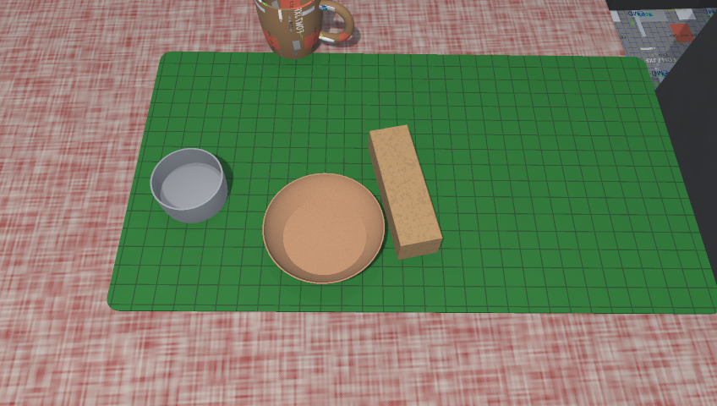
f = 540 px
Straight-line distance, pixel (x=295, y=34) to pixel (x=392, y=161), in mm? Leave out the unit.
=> 181
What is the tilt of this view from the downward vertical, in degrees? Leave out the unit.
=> 28
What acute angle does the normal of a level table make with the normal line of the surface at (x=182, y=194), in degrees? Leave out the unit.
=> 0
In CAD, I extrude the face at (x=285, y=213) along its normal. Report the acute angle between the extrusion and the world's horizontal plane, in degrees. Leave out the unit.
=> 43
